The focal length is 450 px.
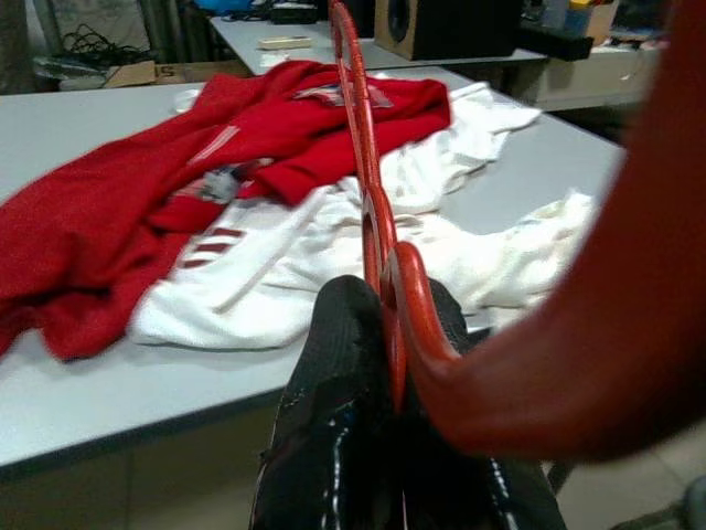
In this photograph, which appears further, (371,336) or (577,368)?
(371,336)

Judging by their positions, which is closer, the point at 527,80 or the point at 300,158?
the point at 300,158

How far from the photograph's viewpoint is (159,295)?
0.293m

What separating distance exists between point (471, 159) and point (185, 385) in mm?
374

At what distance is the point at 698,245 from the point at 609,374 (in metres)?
0.014

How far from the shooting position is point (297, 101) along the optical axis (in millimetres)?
462

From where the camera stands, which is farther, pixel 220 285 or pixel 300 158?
pixel 300 158

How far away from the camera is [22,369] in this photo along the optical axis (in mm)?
269

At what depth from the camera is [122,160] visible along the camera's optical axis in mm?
376

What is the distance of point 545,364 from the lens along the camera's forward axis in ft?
0.156

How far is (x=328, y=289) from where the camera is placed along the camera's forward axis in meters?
0.081

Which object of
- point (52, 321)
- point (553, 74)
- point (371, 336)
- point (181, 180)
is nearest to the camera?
point (371, 336)

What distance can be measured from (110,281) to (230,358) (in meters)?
0.099

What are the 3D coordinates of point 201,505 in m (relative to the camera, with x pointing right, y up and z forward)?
(-0.268, -0.434, 0.781)

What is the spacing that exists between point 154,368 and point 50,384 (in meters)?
0.059

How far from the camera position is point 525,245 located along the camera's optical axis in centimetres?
33.6

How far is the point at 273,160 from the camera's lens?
0.387 m

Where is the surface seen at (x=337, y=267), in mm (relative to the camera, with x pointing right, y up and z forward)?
(-11, -5, 316)

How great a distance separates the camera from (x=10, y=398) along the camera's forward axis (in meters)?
0.253

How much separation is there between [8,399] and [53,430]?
40mm

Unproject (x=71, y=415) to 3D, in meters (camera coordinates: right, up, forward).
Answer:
(-0.156, -0.086, 0.245)

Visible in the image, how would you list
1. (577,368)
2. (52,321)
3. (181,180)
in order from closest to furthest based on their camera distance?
(577,368), (52,321), (181,180)

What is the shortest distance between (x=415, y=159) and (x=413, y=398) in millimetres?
401
